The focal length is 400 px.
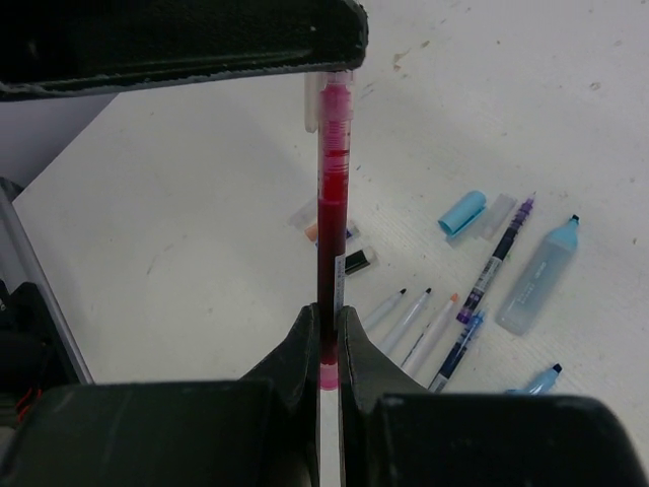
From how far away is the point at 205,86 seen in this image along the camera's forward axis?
489 mm

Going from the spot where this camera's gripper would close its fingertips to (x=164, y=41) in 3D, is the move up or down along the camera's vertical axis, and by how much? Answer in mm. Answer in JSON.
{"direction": "up", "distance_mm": 63}

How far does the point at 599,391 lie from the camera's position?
0.273 metres

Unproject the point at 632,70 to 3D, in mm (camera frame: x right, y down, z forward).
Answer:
(252, -151, 332)

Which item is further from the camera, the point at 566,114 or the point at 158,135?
the point at 158,135

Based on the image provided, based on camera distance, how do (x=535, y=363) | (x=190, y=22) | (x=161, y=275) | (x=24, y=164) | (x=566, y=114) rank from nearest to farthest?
1. (x=190, y=22)
2. (x=535, y=363)
3. (x=566, y=114)
4. (x=161, y=275)
5. (x=24, y=164)

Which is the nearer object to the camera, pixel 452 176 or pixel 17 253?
pixel 452 176

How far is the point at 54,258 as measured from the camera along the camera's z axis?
1.588 feet

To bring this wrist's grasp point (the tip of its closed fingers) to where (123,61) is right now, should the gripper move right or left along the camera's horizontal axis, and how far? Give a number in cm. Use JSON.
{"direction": "left", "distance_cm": 4.5}

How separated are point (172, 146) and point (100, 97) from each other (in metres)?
0.188

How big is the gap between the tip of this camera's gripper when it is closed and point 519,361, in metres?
0.211

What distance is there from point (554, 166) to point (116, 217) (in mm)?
464

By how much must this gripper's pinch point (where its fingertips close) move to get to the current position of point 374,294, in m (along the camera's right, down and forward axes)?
(0.038, 0.021, 0.194)

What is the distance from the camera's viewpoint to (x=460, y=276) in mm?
325

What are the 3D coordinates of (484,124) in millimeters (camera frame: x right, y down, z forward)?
(137, -114, 359)

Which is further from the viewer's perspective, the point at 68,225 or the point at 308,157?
the point at 68,225

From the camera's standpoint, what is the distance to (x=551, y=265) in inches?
11.60

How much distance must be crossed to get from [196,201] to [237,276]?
0.108 m

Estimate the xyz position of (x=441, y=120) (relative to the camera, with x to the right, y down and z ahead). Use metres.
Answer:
(0.102, -0.122, 0.373)

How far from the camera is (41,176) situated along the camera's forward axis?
542 millimetres

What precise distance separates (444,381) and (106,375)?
0.336m

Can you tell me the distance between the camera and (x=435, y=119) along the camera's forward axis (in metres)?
0.376

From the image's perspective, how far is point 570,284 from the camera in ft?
0.979

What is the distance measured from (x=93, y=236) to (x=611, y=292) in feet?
1.721

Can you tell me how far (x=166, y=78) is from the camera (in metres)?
0.089

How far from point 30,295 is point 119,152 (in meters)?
0.199

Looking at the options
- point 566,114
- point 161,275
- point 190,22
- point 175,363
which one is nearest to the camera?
point 190,22
